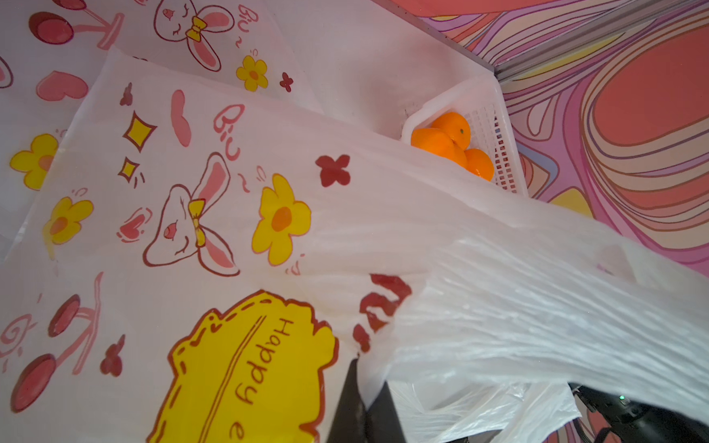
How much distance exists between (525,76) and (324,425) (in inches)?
32.26

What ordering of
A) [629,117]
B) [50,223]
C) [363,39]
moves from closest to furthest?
[50,223]
[363,39]
[629,117]

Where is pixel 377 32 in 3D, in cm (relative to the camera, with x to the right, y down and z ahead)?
(3.8, -29.0, 44.4)

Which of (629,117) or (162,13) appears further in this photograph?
(629,117)

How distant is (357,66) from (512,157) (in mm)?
313

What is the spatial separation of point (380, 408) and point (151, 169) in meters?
0.18

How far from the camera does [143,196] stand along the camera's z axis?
164mm

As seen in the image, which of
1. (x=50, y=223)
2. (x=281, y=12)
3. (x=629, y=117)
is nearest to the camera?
(x=50, y=223)

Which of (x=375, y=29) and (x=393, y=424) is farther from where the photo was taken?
(x=375, y=29)

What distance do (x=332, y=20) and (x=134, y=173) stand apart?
35.0 cm

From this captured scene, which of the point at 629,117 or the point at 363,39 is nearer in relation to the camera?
the point at 363,39

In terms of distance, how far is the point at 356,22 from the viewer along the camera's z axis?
421mm

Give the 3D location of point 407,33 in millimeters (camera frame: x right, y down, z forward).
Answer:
(95, -315, 484)

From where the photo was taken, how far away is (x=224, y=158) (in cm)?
15.6

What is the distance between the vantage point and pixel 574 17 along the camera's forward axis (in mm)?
529

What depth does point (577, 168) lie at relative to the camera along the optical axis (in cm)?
57.0

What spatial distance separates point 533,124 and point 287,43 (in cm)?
59.4

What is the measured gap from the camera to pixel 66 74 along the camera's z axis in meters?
0.24

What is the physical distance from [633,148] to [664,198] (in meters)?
0.10

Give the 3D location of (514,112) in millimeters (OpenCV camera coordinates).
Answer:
(409, -259, 683)

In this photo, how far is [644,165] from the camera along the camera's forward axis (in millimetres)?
487

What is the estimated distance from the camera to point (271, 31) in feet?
1.11

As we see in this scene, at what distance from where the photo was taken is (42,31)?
229 mm
